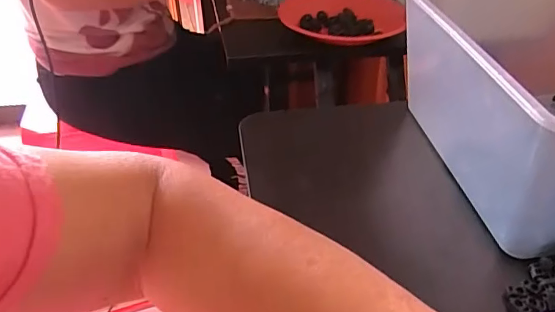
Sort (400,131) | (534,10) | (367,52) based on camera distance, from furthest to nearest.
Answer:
(367,52) > (534,10) > (400,131)

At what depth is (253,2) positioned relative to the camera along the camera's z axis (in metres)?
0.851

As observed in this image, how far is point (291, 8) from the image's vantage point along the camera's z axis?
0.802m

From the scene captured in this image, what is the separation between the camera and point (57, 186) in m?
0.248

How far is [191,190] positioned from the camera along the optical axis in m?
0.285

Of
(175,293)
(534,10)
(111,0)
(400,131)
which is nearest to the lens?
(175,293)

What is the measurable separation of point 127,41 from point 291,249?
0.801 meters

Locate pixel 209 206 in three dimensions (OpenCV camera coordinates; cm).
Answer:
(-3.8, 2.8, 27.6)

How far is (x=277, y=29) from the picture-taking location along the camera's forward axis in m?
0.789

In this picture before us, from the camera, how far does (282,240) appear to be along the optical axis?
0.266 m

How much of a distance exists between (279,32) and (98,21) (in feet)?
1.138

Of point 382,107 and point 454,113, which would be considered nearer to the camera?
point 454,113

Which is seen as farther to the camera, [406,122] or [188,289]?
[406,122]

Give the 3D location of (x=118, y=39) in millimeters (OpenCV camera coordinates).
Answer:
(-298, -220, 938)

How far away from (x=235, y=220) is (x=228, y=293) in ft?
0.131

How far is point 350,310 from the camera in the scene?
0.238 m

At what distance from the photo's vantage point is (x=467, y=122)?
1.481 feet

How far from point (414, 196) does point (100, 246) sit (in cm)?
32.3

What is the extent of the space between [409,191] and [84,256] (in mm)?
339

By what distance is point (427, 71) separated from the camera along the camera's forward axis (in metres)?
0.525

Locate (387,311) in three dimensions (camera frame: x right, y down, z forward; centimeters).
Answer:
(5.5, 7.7, 23.7)

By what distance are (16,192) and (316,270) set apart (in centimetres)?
14.5

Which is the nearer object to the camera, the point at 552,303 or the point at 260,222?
the point at 260,222
